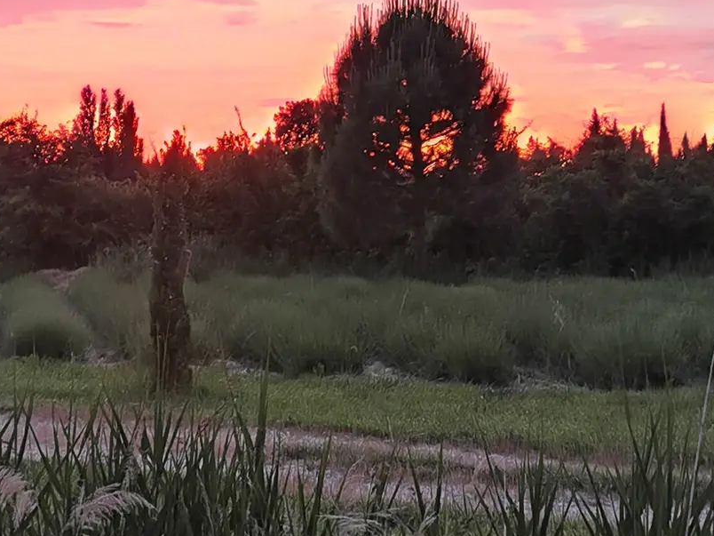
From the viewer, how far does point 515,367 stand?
13.5m

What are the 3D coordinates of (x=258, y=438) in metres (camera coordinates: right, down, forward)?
(-0.27, 0.47, 3.32)

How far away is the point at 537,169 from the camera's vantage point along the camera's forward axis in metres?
30.7

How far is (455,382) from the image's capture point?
42.6 ft

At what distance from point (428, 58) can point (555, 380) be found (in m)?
15.4

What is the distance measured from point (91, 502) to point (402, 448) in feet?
18.9

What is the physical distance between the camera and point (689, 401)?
384 inches

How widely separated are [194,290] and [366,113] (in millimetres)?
9289

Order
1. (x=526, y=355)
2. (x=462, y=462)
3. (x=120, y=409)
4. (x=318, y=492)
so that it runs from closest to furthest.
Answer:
(x=318, y=492) < (x=120, y=409) < (x=462, y=462) < (x=526, y=355)

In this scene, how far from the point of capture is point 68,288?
2097 cm

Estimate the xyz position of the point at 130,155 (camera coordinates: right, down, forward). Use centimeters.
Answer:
(-671, -334, 3495)

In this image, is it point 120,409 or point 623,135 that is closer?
point 120,409

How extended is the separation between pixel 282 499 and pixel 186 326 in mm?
8786

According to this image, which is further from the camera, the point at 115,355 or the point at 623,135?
the point at 623,135

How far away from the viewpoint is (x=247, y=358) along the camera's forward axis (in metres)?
14.4

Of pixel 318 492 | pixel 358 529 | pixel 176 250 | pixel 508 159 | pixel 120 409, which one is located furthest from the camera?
pixel 508 159

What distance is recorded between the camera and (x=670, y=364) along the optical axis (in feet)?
38.5

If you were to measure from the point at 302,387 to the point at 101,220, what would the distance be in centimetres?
1957

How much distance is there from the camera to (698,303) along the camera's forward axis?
54.4 feet

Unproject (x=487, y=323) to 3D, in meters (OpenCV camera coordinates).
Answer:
(1.53, 0.65, 14.66)

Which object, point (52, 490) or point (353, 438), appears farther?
point (353, 438)

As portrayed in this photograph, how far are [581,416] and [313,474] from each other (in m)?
4.39

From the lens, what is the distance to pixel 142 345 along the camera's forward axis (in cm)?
1107
